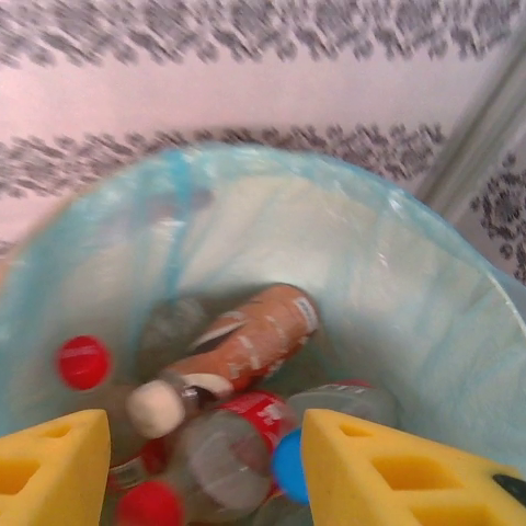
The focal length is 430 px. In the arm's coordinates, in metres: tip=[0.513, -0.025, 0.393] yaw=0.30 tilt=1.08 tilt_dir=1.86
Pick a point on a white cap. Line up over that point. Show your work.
White cap: at (155, 406)
Going straight down, the gripper lands at: (198, 516)
Gap right in the picture: about -0.026 m
Gap up in the picture: about 0.059 m
Picture right, in the arm's axes = (cos(yaw), sin(yaw)) = (cos(0.30), sin(0.30)) = (0.955, 0.296)
Picture up, in the arm's axes = (-sin(yaw), cos(yaw)) = (-0.296, 0.955)
Move = gap right * picture right + gap up * picture up = -0.026 * (0.955, 0.296) + 0.059 * (-0.296, 0.955) = (-0.042, 0.049) m
New position = tip + move = (0.513, -0.025) + (-0.042, 0.049) = (0.471, 0.024) m
Distance to move = sqrt((-0.042)^2 + 0.049^2) = 0.065 m
Lined up before the move (within 0.02 m)? 0.065 >= 0.02, so no
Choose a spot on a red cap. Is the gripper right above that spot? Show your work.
Red cap: at (84, 356)
Going straight down, the gripper lands at: (198, 516)
Gap right in the picture: about -0.065 m
Gap up in the picture: about 0.080 m
Picture right, in the arm's axes = (cos(yaw), sin(yaw)) = (cos(0.30), sin(0.30)) = (0.955, 0.296)
Picture up, in the arm's axes = (-sin(yaw), cos(yaw)) = (-0.296, 0.955)
Move = gap right * picture right + gap up * picture up = -0.065 * (0.955, 0.296) + 0.080 * (-0.296, 0.955) = (-0.086, 0.057) m
New position = tip + move = (0.513, -0.025) + (-0.086, 0.057) = (0.427, 0.032) m
Distance to move = sqrt((-0.086)^2 + 0.057^2) = 0.103 m
Lined up (within 0.02 m)? 0.103 >= 0.02, so no
